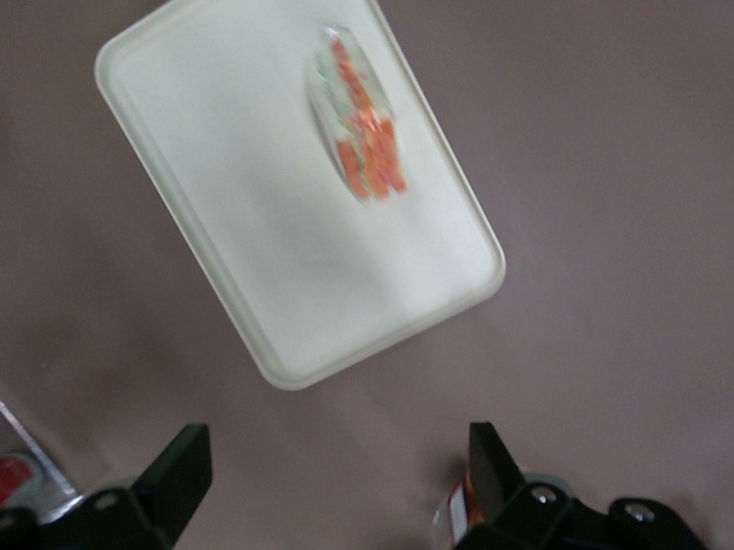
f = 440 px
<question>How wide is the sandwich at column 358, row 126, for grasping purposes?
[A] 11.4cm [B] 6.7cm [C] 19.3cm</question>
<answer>[B] 6.7cm</answer>
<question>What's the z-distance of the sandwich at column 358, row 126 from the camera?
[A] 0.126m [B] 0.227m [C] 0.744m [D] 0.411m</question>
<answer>[D] 0.411m</answer>
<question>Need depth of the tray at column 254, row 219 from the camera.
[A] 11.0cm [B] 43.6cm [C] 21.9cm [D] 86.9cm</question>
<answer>[B] 43.6cm</answer>
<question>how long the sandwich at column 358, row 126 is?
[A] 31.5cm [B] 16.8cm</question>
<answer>[B] 16.8cm</answer>
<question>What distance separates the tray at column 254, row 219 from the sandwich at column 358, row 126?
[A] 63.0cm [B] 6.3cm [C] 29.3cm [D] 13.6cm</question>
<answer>[D] 13.6cm</answer>
